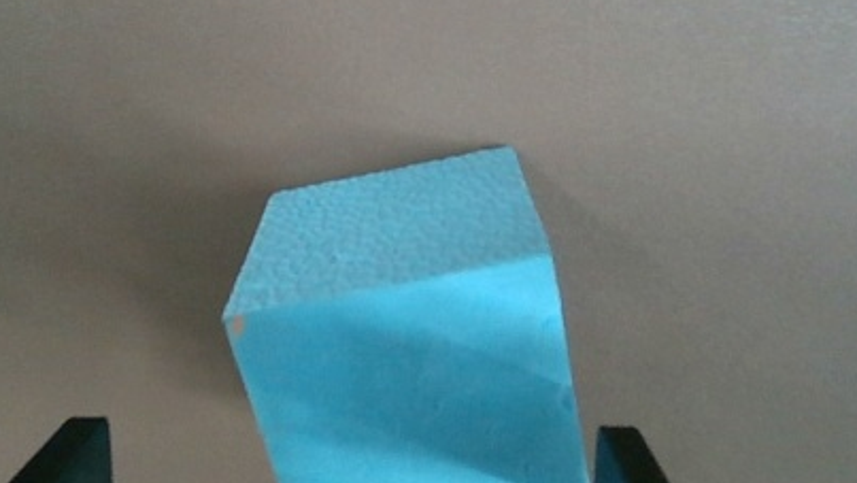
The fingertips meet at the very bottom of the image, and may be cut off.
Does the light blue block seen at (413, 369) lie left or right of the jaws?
Right.

